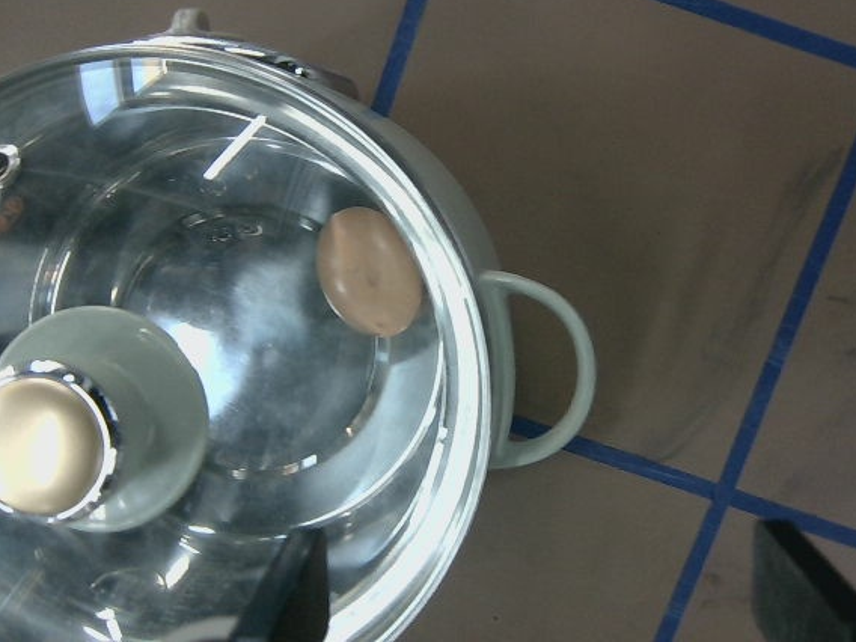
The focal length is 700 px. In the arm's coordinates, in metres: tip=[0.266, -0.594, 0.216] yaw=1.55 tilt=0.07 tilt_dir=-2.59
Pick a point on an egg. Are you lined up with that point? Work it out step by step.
Egg: at (369, 279)
Where the gripper would land: (522, 374)
Offset right in the image: about -0.064 m
Offset up in the image: about 0.056 m
Image right, in the arm's axes = (cos(yaw), sin(yaw)) = (cos(1.55), sin(1.55)) = (0.021, 1.000)
Image up, in the arm's axes = (-sin(yaw), cos(yaw)) = (-1.000, 0.021)
Move = offset right * image right + offset up * image up = -0.064 * (0.021, 1.000) + 0.056 * (-1.000, 0.021) = (-0.057, -0.063) m
Goal = tip + move = (0.266, -0.594) + (-0.057, -0.063) = (0.209, -0.657) m
Length of the move = sqrt((-0.057)^2 + (-0.063)^2) = 0.085 m
Lined up (within 0.02 m)? 0.085 >= 0.02, so no
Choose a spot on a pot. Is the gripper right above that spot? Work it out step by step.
Pot: at (183, 166)
Where the gripper would land: (522, 374)
Offset right in the image: about -0.140 m
Offset up in the image: about 0.104 m
Image right, in the arm's axes = (cos(yaw), sin(yaw)) = (cos(1.55), sin(1.55)) = (0.021, 1.000)
Image up, in the arm's axes = (-sin(yaw), cos(yaw)) = (-1.000, 0.021)
Move = offset right * image right + offset up * image up = -0.140 * (0.021, 1.000) + 0.104 * (-1.000, 0.021) = (-0.107, -0.138) m
Goal = tip + move = (0.266, -0.594) + (-0.107, -0.138) = (0.159, -0.732) m
Length of the move = sqrt((-0.107)^2 + (-0.138)^2) = 0.175 m
Lined up (within 0.02 m)? 0.175 >= 0.02, so no
